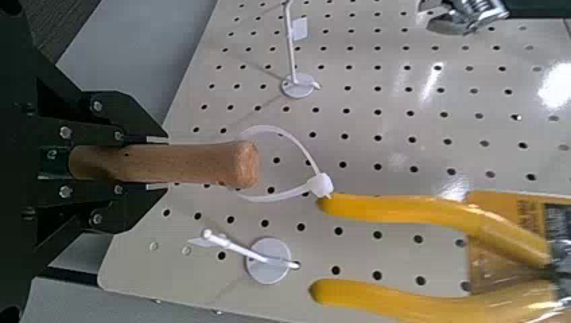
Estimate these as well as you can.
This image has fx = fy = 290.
**Question:** So how far away from us is the surface at <439, 255> in this picture?
**Answer:** ~20 centimeters

**Question:** So how far away from us is the surface at <524, 216> in this picture?
**Answer:** ~13 centimeters

**Question:** So how far away from us is the surface at <400, 24> in this picture?
**Answer:** ~32 centimeters

**Question:** So how far away from us is the surface at <414, 255> in this picture?
**Answer:** ~21 centimeters

**Question:** So how far away from us is the surface at <411, 216> in this picture?
**Answer:** ~13 centimeters

**Question:** So how far away from us is the surface at <302, 224> in this picture?
**Answer:** ~23 centimeters

**Question:** Where along the depth axis is the surface at <523, 217>, counting from the camera?
**Answer:** ~13 centimeters

